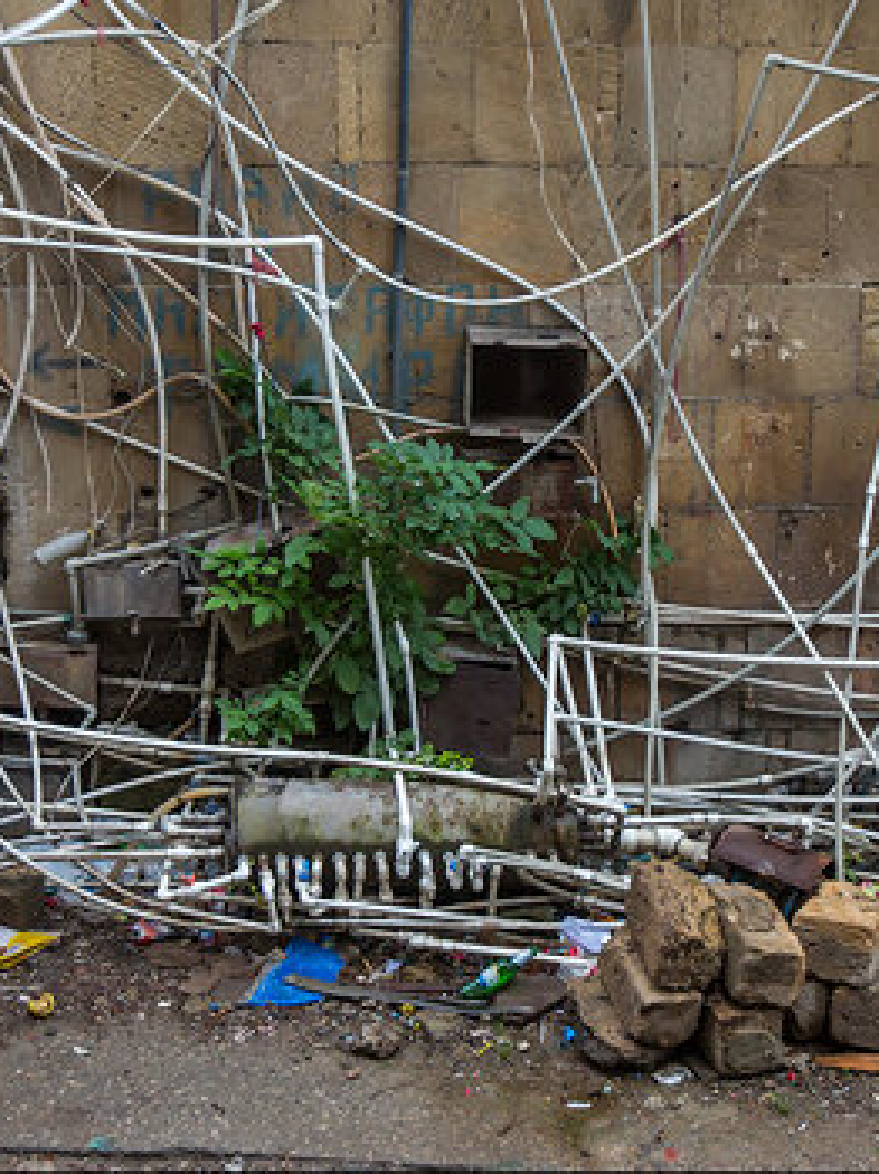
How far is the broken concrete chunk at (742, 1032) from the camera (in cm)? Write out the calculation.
Opposite edges: (698, 1045), (787, 1045)
Real size ≈ 27.5 cm
Size in pixels = 787 − 698 = 89 px
Focal length ≈ 1550 px
Depth = focal length × real size ÷ size in pixels = 1550 × 27.5 ÷ 89 = 478.9 cm
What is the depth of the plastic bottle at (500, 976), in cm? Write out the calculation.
Opposite edges: (467, 1001), (530, 949)
Real size ≈ 27.7 cm
Size in pixels = √((530 − 467)² + (1001 − 949)²) = 82 px
Depth = focal length × real size ÷ size in pixels = 1550 × 27.7 ÷ 82 = 523.6 cm
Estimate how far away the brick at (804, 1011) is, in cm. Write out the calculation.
Opposite edges: (806, 978), (806, 1044)
Real size ≈ 21.1 cm
Size in pixels = 1044 − 978 = 66 px
Depth = focal length × real size ÷ size in pixels = 1550 × 21.1 ÷ 66 = 495.5 cm
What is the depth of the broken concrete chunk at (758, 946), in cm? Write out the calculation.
Opposite edges: (754, 888), (767, 1008)
Real size ≈ 37.0 cm
Size in pixels = √((767 − 754)² + (1008 − 888)²) = 121 px
Depth = focal length × real size ÷ size in pixels = 1550 × 37.0 ÷ 121 = 474.0 cm
